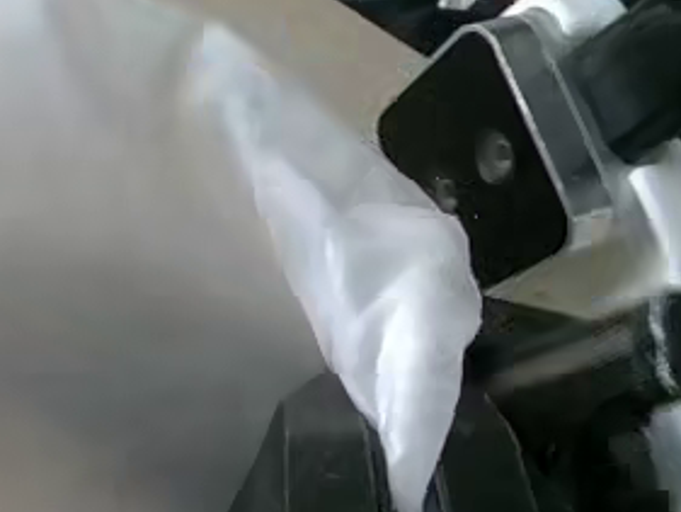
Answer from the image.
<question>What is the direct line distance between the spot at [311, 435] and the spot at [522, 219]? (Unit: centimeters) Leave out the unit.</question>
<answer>7.3</answer>
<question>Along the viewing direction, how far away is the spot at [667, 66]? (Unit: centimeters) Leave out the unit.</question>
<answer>12.6</answer>
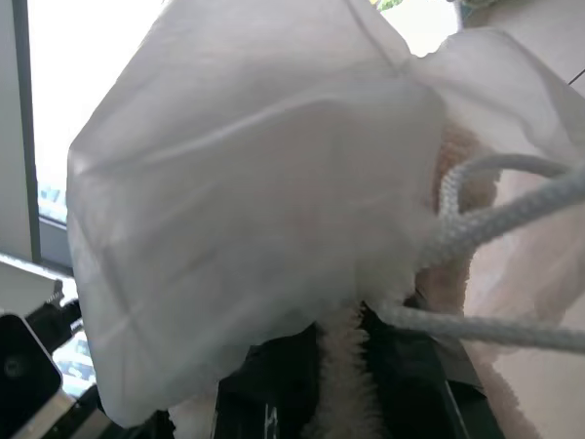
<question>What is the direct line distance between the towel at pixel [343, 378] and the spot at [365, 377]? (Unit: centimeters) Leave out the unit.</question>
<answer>0.4</answer>
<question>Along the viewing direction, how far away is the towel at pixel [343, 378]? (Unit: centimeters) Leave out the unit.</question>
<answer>6.4</answer>
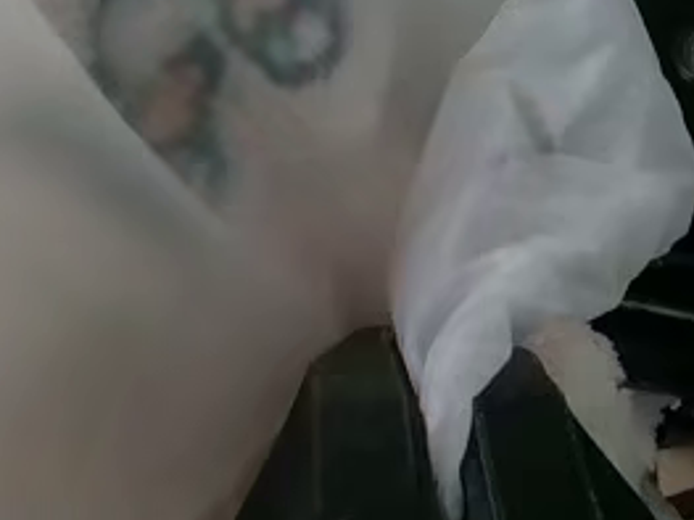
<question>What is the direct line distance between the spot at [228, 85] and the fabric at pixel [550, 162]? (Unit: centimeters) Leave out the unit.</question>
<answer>2.9</answer>
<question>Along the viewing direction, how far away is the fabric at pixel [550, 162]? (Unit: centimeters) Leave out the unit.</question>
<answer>9.2</answer>
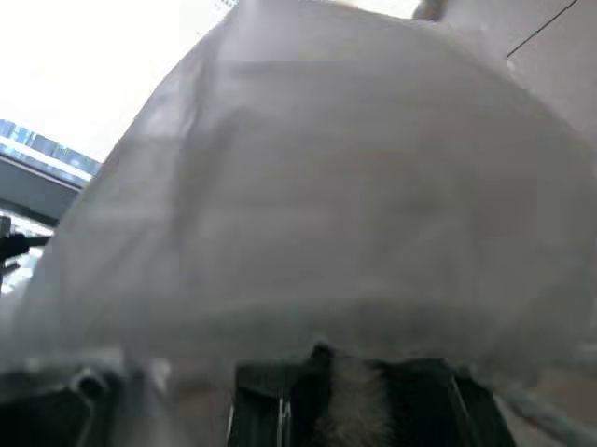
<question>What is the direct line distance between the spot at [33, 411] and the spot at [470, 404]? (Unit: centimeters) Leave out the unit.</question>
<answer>6.9</answer>
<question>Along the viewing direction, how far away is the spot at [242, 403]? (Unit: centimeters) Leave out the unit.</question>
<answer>6.8</answer>
